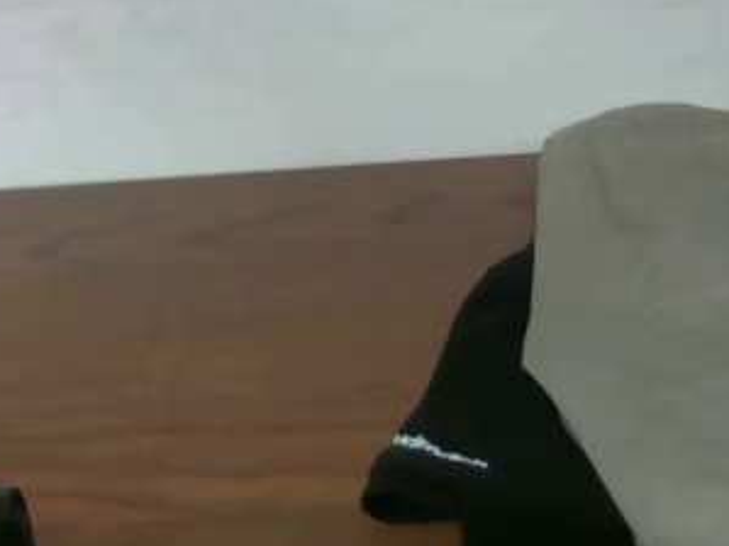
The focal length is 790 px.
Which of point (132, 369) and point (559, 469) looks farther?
point (132, 369)

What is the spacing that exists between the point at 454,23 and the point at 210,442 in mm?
343

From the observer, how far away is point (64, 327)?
0.46 metres

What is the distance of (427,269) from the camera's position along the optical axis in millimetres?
472

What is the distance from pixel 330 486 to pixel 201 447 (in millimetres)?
67

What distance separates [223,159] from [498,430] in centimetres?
37.2

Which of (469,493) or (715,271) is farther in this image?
(715,271)

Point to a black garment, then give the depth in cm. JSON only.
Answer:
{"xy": [527, 478], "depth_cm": 29.7}

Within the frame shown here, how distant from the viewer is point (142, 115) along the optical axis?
601mm

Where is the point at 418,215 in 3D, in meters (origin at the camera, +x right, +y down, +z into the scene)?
(0.037, -0.039, 0.533)

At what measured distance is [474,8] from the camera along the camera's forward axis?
0.55 meters

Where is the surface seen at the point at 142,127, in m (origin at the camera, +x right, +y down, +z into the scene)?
(-0.165, -0.109, 0.606)

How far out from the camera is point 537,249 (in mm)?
437

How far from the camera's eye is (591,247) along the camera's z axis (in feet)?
1.39

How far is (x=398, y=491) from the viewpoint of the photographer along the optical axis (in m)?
0.31

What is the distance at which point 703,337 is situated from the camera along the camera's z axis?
353 mm

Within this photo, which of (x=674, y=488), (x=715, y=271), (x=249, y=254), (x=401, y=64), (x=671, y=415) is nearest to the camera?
(x=674, y=488)

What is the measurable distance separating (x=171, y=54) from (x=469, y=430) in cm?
38.1
